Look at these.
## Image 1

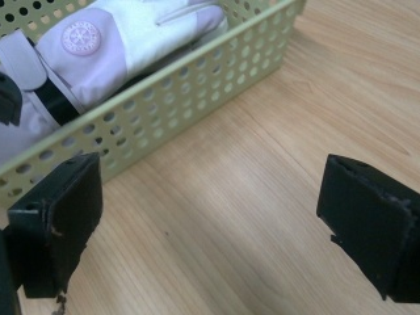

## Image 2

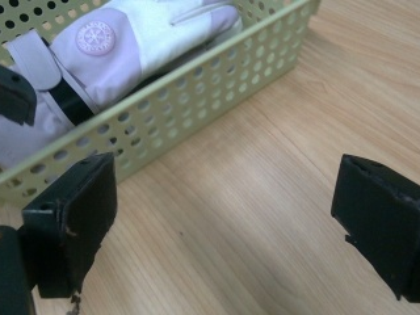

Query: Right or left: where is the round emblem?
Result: left
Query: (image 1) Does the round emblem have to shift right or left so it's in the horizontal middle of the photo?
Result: right
